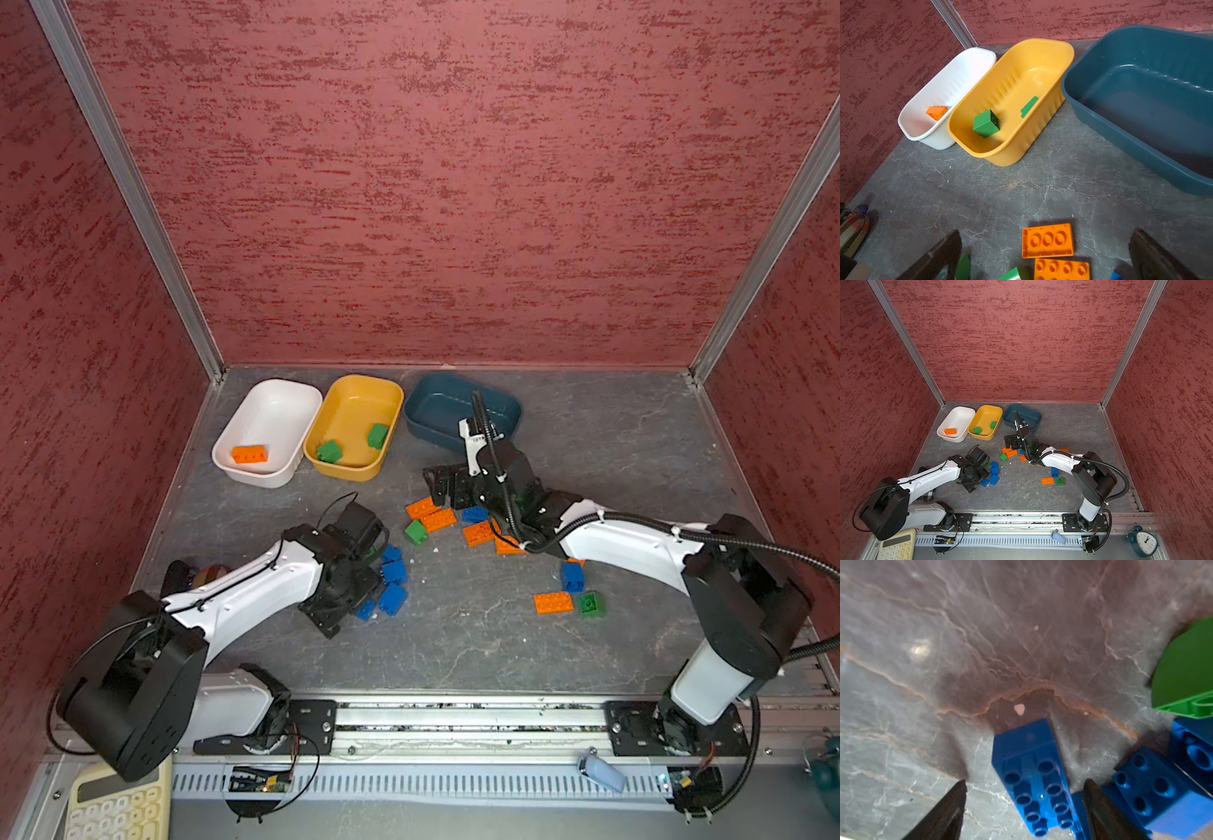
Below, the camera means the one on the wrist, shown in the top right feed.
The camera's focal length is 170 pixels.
Input: Check which is nearer my gripper tips — the yellow tub at pixel (1026, 141) or the teal tub at pixel (1173, 50).
Output: yellow tub
